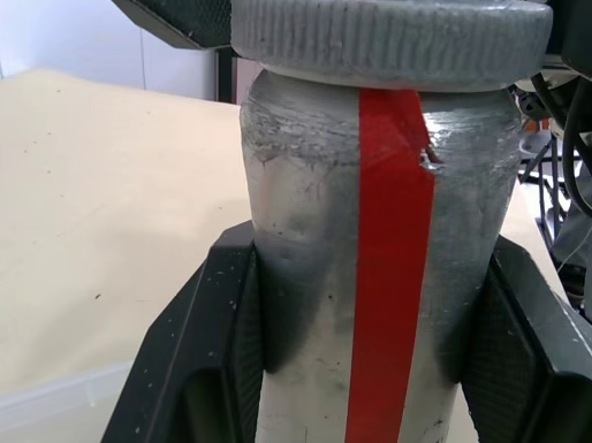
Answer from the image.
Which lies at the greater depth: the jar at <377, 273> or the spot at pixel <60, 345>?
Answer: The spot at pixel <60, 345> is more distant.
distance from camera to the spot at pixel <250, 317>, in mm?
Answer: Roughly 73 millimeters from the viewpoint.
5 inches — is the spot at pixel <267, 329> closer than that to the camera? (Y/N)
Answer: Y
